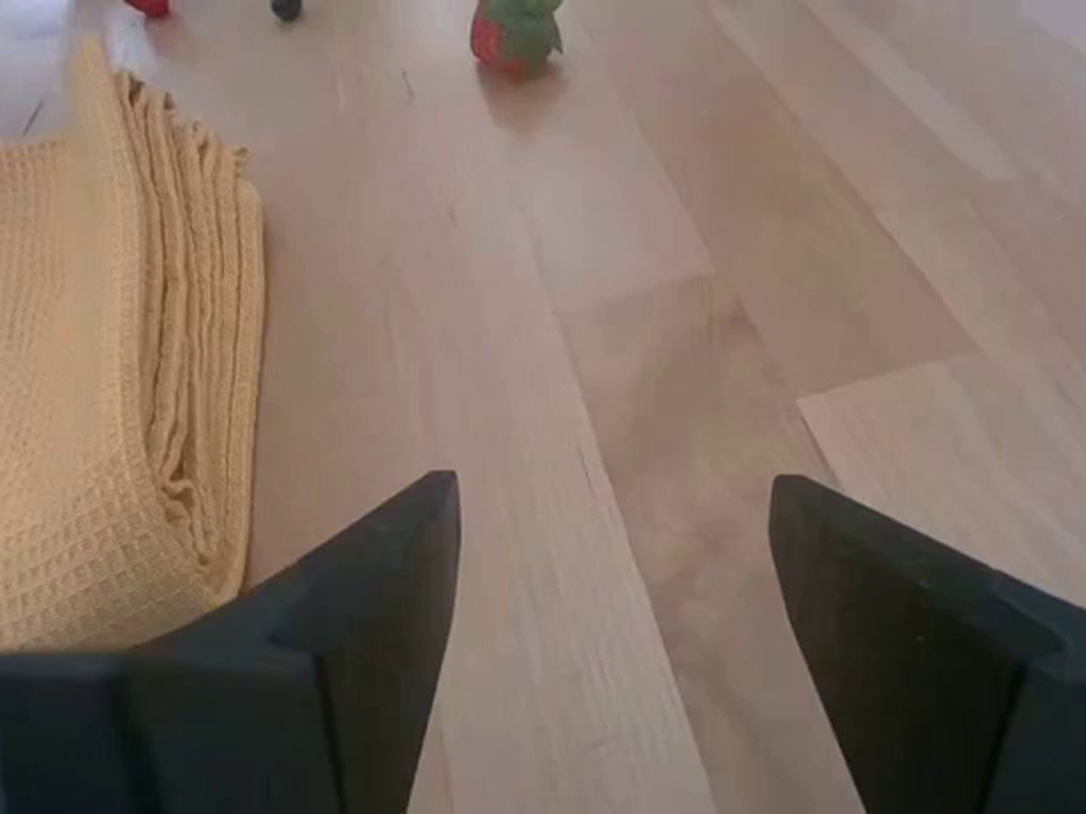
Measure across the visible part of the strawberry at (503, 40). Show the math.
Real size ≈ 3.6 cm
Endpoints: (469, 40), (562, 40)
Apparent size = 562 - 469 = 93 px
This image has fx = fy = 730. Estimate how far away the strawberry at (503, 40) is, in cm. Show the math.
Distance = focal length × real size / apparent size = 730 × 3.6 / 93 = 28.3 cm
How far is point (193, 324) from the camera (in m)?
0.19
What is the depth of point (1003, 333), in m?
0.18
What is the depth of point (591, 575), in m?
0.16
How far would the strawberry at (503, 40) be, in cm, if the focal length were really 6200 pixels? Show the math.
Distance = focal length × real size / apparent size = 6200 × 3.6 / 93 = 240.0 cm
